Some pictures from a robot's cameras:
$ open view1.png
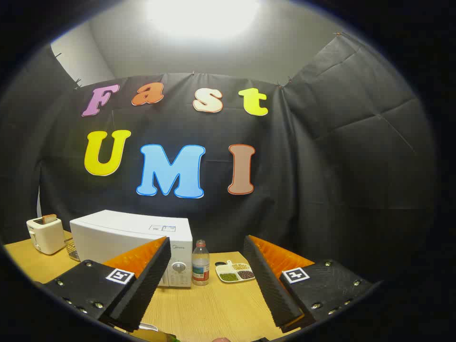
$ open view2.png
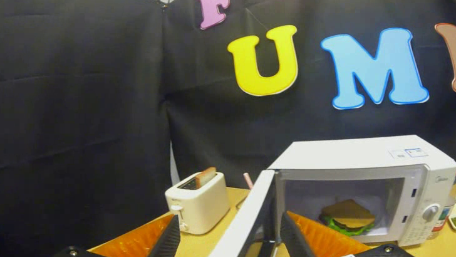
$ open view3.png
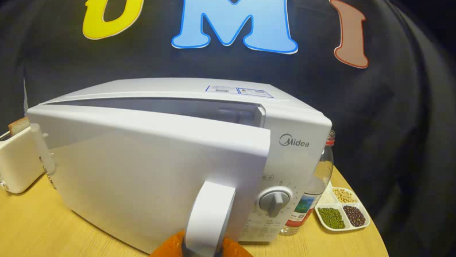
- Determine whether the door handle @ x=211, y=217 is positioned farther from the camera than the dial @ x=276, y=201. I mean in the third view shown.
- no
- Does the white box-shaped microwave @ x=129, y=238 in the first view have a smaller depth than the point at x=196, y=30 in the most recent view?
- yes
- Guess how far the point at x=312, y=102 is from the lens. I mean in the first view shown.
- 69.7 cm
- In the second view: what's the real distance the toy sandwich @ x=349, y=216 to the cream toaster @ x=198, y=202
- 39.8 cm
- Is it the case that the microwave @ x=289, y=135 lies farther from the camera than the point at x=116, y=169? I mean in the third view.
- yes
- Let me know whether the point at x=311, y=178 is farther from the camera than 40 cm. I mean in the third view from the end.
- yes
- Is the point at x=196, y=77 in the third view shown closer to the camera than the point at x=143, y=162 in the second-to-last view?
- yes
